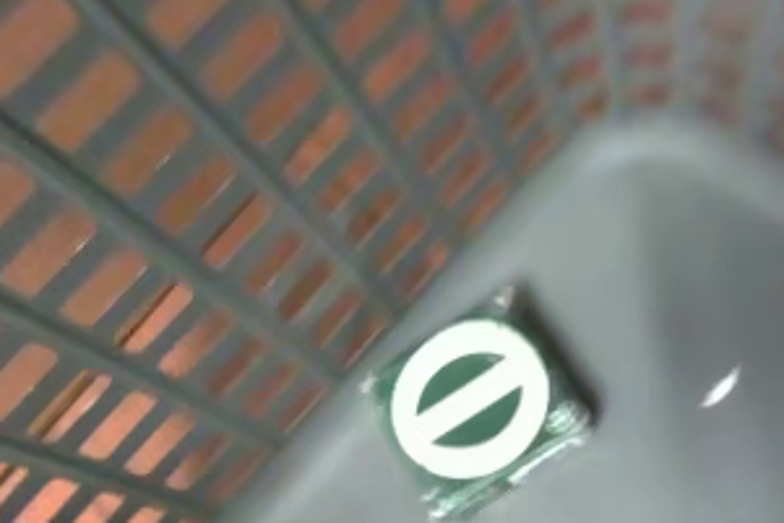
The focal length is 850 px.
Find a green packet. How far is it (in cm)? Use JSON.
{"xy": [483, 404], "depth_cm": 31.1}
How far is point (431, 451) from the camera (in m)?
0.310
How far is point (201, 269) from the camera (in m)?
0.257
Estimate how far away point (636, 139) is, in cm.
35.9
